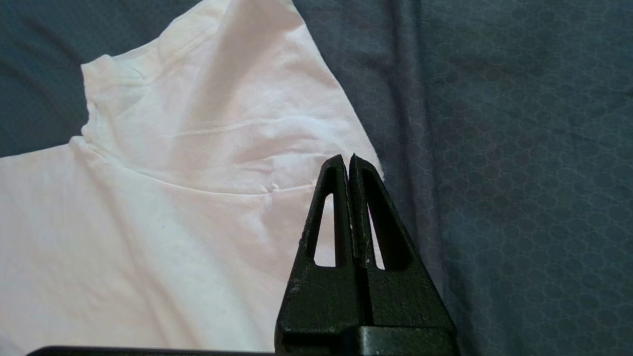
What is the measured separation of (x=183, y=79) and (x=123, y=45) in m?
0.089

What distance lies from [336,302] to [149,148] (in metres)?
0.223

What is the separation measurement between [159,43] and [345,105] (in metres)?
0.171

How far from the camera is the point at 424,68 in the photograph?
17.8 cm

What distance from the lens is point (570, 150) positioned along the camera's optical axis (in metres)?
0.154

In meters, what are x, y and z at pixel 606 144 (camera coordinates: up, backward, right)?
(0.015, -0.148, 0.132)

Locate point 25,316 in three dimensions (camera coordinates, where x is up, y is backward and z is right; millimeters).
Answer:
(-133, -315, -278)

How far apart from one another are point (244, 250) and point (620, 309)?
0.188 m

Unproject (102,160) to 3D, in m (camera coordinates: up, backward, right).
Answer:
(0.014, -0.261, -0.169)

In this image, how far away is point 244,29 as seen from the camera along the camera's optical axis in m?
0.212

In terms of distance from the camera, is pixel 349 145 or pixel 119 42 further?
pixel 119 42

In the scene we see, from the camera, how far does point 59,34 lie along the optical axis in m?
0.320

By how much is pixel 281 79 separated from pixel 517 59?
0.429ft

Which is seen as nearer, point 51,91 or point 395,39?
point 395,39

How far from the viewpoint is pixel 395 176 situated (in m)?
0.176

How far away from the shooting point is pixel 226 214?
0.711 ft

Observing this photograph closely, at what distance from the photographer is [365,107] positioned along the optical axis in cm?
18.5

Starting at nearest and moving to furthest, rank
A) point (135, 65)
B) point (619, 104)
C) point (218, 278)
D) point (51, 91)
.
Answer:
1. point (619, 104)
2. point (218, 278)
3. point (135, 65)
4. point (51, 91)

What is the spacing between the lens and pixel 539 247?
0.155m

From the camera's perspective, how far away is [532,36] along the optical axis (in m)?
0.164

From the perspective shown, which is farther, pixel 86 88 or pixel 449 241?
pixel 86 88

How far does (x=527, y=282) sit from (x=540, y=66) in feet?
0.346

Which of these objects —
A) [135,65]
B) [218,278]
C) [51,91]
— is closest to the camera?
[218,278]
